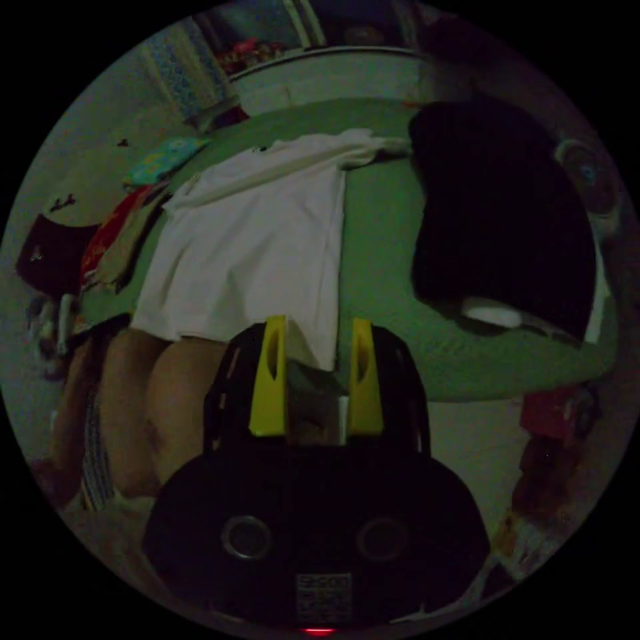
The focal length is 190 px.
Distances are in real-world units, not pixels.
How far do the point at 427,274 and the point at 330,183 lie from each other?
216mm

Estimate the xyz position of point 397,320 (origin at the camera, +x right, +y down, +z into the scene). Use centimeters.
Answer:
(7.5, -0.8, 18.3)

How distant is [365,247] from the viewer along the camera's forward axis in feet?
0.692

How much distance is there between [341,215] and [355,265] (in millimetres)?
79

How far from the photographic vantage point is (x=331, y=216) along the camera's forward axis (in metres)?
0.226

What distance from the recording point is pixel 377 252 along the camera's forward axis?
20.6 cm

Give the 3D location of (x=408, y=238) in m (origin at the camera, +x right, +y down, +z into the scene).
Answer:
(0.104, -0.110, 0.202)

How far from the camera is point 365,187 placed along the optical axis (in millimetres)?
239

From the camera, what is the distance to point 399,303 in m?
0.185

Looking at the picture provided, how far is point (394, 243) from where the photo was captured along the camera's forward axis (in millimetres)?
205

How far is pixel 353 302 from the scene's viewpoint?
195 mm

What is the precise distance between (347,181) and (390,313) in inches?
9.30

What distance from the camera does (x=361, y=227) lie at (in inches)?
8.64

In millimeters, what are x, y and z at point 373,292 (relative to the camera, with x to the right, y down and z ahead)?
(53, -38, 194)

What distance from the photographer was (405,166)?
0.782ft

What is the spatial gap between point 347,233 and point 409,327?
0.456 ft

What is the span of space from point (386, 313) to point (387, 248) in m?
0.082
